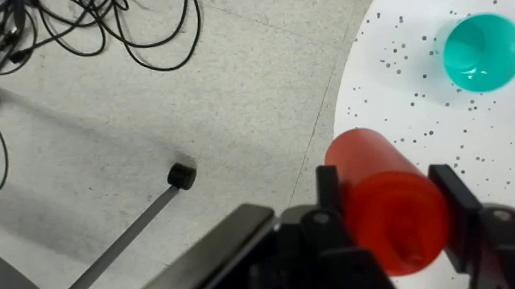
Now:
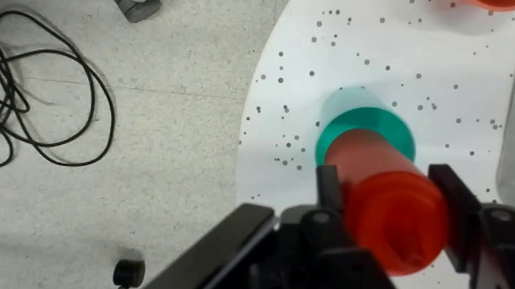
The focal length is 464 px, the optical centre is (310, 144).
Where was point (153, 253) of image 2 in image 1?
[206, 164]
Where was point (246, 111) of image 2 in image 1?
[367, 17]
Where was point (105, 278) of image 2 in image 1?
[159, 176]
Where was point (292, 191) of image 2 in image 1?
[387, 92]
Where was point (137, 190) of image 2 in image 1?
[204, 104]
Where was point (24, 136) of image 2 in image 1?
[117, 33]
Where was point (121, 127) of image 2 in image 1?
[203, 43]
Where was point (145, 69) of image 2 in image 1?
out of view
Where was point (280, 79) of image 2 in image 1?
out of view
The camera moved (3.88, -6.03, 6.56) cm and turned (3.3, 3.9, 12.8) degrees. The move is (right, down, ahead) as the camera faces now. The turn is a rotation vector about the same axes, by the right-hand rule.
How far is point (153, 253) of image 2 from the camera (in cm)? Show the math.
Same point in image 1: (206, 164)
Lens distortion: small
Without the rotation = (206, 164) rotated by (-3.3, -3.9, -12.8) degrees = (182, 218)
Shift in y = 218 − 253 = -35 px
Pixels from centre = 218 − 144 = 74 px
Depth = (focal length × move down − pixels from centre × move ahead) / shift = (464 × (-6.03) − 74 × 6.56) / (-35) = (-2797.92 − 485.44) / (-35) = -3283.36 / (-35) = 93.8 cm
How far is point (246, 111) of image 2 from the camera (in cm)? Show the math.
Same point in image 1: (367, 17)
Lens distortion: small
Without the rotation = (367, 17) rotated by (-3.3, -3.9, -12.8) degrees = (309, 40)
Shift in y = 40 − 111 = -71 px
Pixels from centre = 40 − 144 = -104 px
Depth = (focal length × move down − pixels from centre × move ahead) / shift = (464 × (-6.03) − (-104) × 6.56) / (-71) = (-2797.92 − (-682.24)) / (-71) = -2115.68 / (-71) = 29.8 cm
